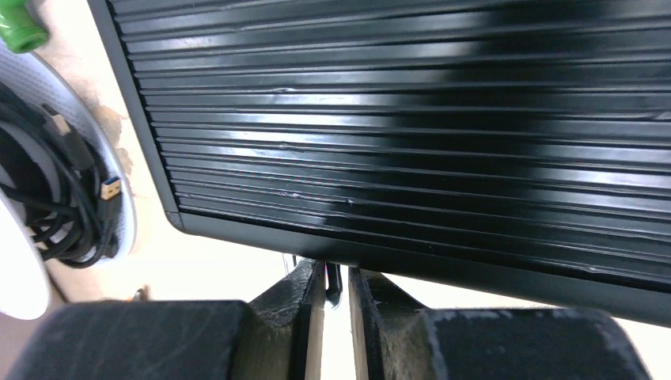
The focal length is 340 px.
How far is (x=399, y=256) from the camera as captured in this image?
0.312 feet

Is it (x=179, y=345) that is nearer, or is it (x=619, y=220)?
(x=179, y=345)

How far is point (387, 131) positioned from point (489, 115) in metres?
0.022

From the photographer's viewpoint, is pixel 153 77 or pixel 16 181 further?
pixel 16 181

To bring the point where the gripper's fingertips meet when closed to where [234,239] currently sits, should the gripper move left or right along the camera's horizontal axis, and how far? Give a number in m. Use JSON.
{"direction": "left", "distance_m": 0.035}

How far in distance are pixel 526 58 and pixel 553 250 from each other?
43mm

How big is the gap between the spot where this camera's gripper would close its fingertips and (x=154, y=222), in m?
0.165

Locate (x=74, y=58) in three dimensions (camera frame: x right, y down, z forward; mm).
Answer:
(-157, -80, 199)

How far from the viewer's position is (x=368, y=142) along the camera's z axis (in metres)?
0.083

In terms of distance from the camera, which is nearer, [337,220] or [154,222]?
[337,220]

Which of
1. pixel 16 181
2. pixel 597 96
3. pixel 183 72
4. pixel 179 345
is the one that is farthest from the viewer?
pixel 16 181

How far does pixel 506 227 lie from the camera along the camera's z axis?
0.080 metres

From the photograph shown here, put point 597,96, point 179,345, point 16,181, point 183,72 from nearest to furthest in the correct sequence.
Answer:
point 179,345 → point 597,96 → point 183,72 → point 16,181

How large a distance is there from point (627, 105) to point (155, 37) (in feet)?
0.360

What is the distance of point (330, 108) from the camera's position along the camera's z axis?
83 millimetres

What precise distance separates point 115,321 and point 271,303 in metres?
0.051

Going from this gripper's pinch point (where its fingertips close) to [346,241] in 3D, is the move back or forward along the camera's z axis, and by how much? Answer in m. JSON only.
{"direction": "back", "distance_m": 0.049}

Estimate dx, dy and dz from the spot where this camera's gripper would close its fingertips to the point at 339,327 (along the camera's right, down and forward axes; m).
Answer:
(0.000, 0.059, 0.072)

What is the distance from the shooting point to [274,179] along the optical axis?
0.325 feet

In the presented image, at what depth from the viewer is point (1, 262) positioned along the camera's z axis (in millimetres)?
215

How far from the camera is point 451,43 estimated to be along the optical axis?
2.62 inches

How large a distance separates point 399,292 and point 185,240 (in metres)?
0.196

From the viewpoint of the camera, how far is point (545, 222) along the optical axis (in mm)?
76

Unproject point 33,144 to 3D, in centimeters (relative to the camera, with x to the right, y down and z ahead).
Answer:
(-20.8, -3.4, 22.9)

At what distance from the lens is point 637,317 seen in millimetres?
78

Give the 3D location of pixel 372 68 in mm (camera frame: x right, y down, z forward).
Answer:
(7, -27, 74)

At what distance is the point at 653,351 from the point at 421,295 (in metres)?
0.100
